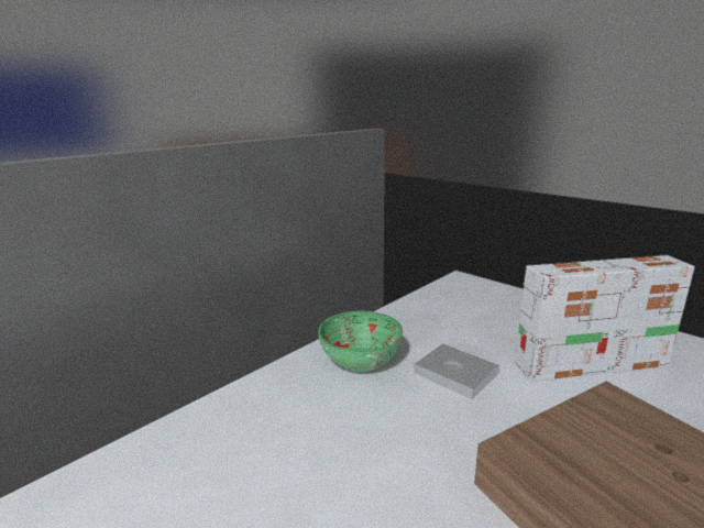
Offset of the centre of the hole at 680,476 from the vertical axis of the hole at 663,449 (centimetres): 2.2
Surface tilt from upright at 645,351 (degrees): 0
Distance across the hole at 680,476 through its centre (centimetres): 0.8
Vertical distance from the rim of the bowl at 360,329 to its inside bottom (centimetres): 3.2
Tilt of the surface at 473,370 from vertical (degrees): 90
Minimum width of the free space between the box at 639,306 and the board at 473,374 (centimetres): 2.3
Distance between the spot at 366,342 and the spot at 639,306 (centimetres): 25.3
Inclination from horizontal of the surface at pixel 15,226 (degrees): 90
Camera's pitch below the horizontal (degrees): 20
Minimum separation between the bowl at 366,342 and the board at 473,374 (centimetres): 2.0
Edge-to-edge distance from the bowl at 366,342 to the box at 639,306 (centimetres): 10.8
